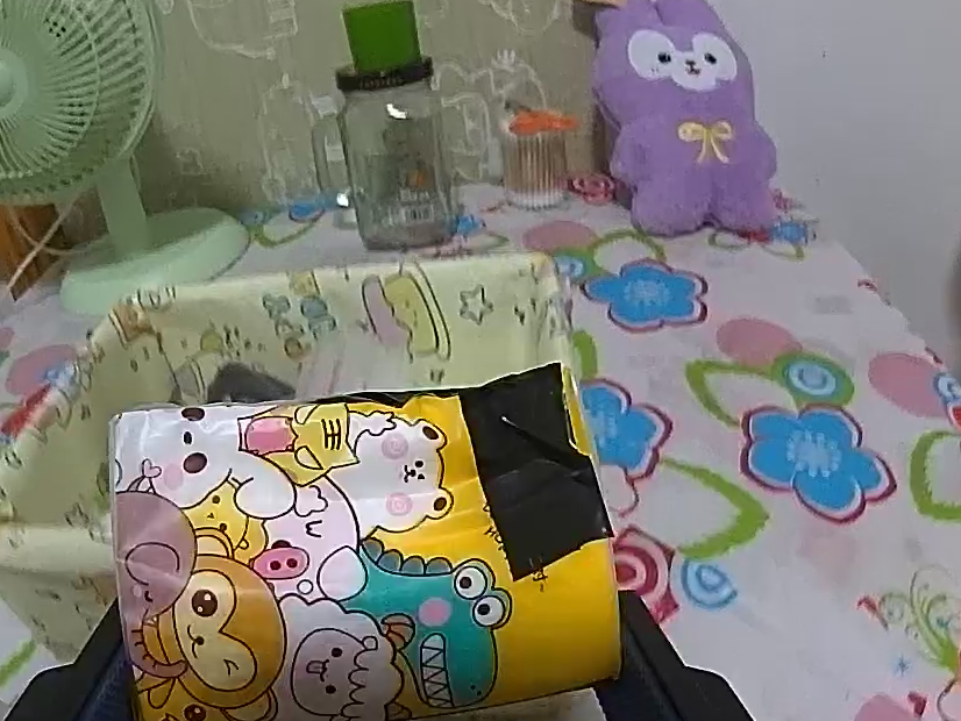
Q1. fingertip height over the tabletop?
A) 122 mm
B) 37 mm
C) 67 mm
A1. A

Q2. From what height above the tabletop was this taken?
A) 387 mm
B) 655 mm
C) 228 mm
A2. C

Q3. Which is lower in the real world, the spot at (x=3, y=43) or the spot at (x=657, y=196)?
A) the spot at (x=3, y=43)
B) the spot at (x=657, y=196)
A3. B

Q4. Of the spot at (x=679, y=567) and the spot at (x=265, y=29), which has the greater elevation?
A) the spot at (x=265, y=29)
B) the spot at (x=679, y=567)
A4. A

